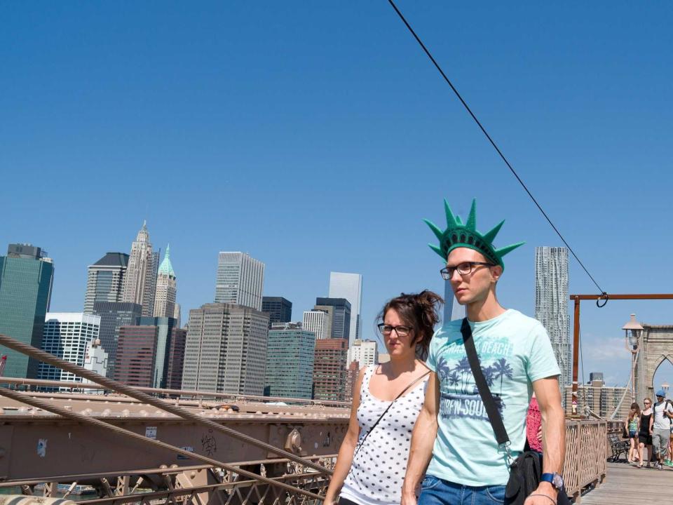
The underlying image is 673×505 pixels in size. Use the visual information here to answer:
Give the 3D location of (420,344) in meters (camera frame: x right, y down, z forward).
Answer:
(0.53, 0.57, 4.37)

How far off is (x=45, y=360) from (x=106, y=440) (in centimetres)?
519

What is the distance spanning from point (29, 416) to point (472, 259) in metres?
5.75

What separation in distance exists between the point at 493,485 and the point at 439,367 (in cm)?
63

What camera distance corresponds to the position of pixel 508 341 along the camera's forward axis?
3260mm

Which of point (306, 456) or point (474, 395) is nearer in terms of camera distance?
point (474, 395)

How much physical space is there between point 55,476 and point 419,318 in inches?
209

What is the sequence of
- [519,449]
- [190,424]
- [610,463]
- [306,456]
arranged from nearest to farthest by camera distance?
1. [519,449]
2. [190,424]
3. [306,456]
4. [610,463]

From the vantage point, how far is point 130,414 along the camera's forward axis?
8.90 m

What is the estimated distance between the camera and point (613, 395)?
41.2 meters

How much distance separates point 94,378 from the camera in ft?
12.5

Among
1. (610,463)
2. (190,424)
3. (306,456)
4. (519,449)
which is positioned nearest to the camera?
(519,449)

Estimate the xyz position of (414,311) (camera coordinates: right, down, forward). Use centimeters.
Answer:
(48, 37, 430)

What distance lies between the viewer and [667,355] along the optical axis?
96.8 feet

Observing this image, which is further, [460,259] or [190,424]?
[190,424]

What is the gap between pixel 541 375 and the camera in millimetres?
3184

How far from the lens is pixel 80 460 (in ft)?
26.7

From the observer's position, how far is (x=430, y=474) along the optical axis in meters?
3.37

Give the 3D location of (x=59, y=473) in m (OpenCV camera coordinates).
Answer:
(-3.10, 2.47, 7.79)

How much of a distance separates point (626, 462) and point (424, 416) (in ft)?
54.0

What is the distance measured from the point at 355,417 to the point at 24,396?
197cm

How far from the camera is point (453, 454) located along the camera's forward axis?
10.8 ft
